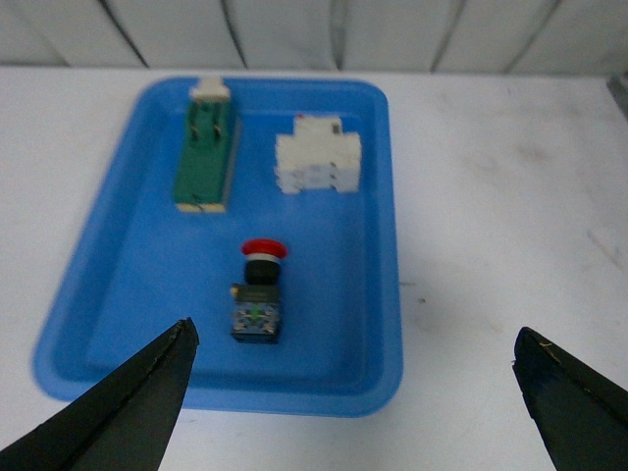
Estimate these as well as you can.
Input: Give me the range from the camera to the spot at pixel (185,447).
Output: 27.6 cm
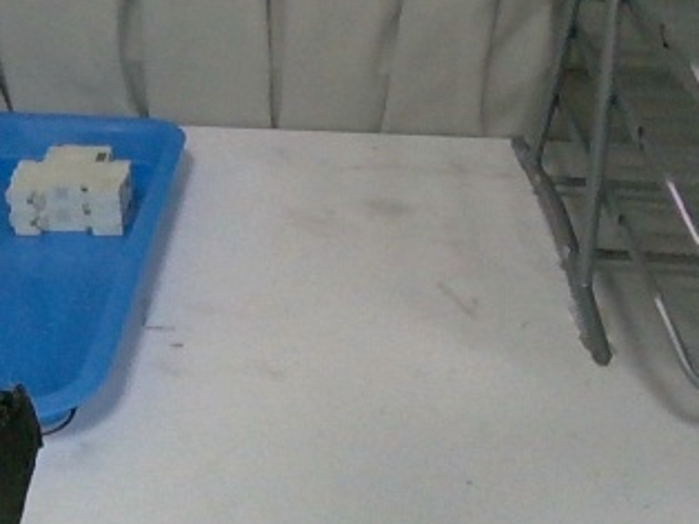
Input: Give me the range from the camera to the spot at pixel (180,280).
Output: 56.4 cm
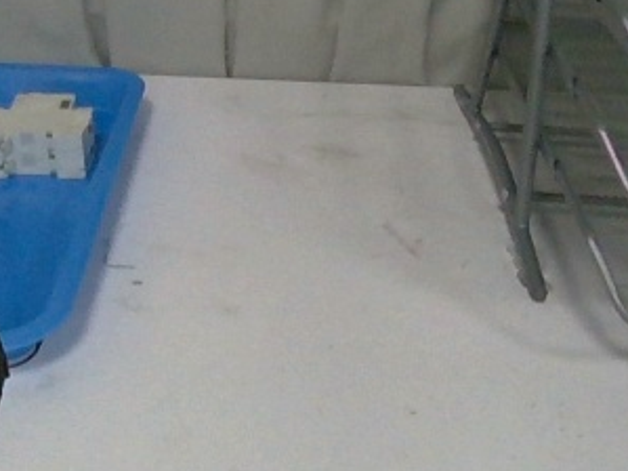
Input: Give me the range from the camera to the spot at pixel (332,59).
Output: 73.5 cm
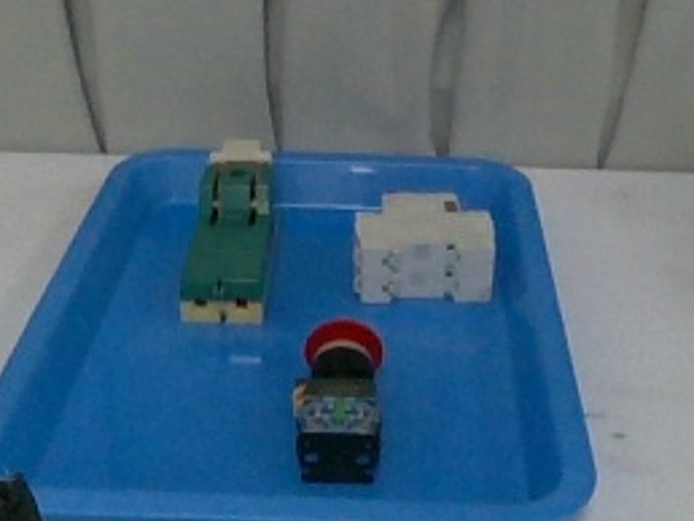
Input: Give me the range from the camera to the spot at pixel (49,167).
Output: 74.6 cm
